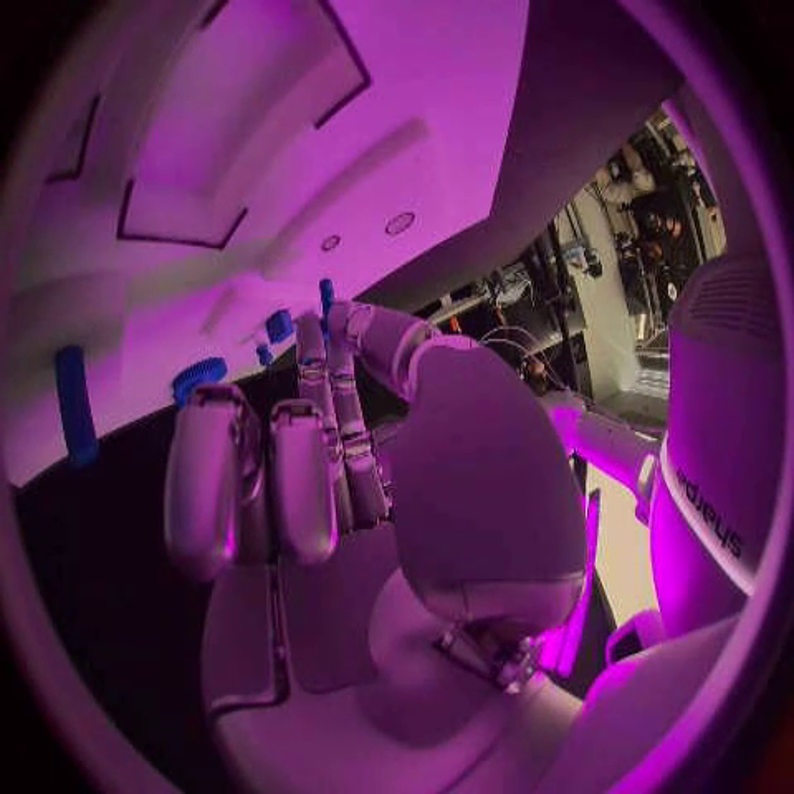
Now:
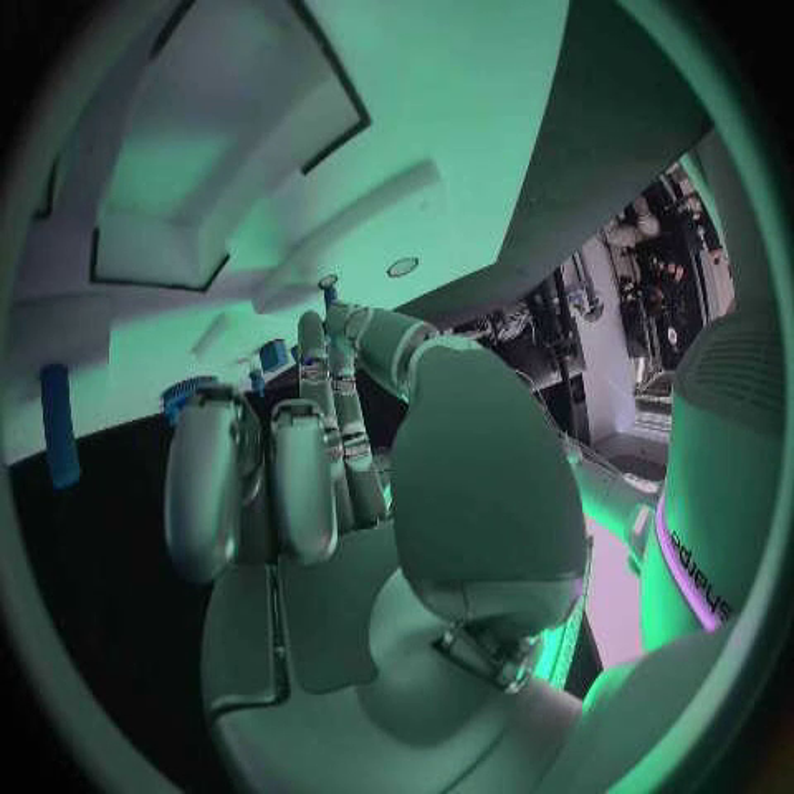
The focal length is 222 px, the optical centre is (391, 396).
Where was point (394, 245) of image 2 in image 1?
[392, 201]
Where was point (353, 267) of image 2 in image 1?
[354, 226]
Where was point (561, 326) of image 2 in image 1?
[559, 284]
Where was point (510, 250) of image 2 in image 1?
[502, 202]
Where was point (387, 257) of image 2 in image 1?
[386, 214]
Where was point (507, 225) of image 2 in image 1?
[497, 177]
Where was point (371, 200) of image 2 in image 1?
[371, 157]
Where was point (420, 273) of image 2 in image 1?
[417, 229]
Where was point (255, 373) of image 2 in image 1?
[262, 347]
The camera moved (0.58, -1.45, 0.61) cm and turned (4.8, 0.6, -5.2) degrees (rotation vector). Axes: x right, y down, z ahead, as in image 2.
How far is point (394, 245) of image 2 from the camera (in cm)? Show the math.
Match in image 1: (392, 201)
Lens distortion: too large to triangulate
Depth by eye ≈ 11.4 cm
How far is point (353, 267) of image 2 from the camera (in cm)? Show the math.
Match in image 1: (354, 226)
Lens distortion: too large to triangulate
Depth by eye ≈ 11.8 cm
